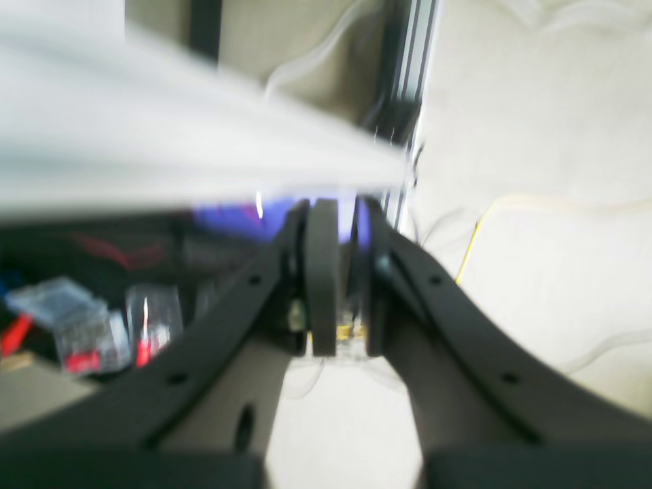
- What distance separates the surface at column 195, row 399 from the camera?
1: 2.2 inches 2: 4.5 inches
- 1
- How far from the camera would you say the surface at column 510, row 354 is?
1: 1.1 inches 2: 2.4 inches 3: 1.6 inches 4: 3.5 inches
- 2
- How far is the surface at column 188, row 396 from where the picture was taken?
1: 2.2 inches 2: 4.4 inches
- 1
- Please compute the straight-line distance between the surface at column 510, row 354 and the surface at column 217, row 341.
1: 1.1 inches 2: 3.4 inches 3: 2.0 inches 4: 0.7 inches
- 3
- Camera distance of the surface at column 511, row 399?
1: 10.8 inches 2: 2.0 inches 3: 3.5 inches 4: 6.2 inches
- 2
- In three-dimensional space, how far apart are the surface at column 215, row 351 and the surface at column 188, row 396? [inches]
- 0.4 inches
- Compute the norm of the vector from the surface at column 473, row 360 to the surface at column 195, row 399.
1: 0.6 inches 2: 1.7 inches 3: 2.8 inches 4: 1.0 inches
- 2
